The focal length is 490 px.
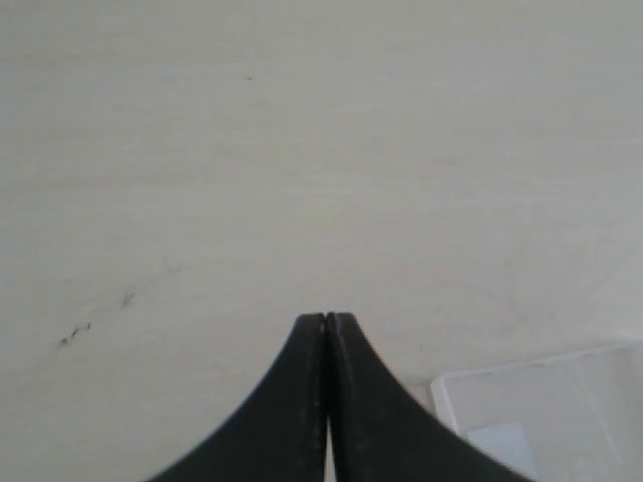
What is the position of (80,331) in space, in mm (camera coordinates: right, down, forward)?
(-101, 48, 211)

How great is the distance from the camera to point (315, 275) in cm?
23.1

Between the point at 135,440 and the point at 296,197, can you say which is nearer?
the point at 135,440

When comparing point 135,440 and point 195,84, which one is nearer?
point 135,440

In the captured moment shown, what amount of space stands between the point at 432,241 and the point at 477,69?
0.113m

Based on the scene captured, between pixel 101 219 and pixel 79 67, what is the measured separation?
0.292 ft

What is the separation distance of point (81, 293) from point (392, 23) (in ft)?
0.734

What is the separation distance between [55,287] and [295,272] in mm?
105

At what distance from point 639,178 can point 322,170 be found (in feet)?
0.567

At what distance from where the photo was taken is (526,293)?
0.238 metres

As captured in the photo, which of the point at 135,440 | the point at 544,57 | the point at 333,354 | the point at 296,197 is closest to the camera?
the point at 333,354

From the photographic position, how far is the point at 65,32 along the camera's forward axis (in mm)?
270

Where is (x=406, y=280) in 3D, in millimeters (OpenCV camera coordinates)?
(41, 29, 234)

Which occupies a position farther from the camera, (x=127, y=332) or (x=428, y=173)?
(x=428, y=173)

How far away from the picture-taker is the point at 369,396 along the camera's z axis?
0.080 m

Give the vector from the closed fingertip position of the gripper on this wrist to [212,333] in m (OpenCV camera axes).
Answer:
(-0.048, 0.018, 0.096)

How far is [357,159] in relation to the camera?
0.846 ft

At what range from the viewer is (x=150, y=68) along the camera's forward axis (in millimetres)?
266

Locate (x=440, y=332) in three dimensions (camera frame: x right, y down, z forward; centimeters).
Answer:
(5.5, 5.2, 22.6)

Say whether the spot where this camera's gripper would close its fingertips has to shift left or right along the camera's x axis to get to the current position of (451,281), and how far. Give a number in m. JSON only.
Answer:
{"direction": "right", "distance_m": 0.061}

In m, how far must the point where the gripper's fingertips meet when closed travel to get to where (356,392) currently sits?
0.039

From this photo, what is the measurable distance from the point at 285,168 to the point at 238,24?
0.096 metres

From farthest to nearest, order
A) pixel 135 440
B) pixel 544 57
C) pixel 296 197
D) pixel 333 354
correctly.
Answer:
1. pixel 544 57
2. pixel 296 197
3. pixel 135 440
4. pixel 333 354

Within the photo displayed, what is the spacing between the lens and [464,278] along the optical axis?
0.238 metres

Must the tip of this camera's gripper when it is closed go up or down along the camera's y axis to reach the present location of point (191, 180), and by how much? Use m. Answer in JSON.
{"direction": "up", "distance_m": 0.051}

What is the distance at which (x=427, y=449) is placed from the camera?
0.212 ft

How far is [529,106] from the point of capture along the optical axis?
28.2 cm
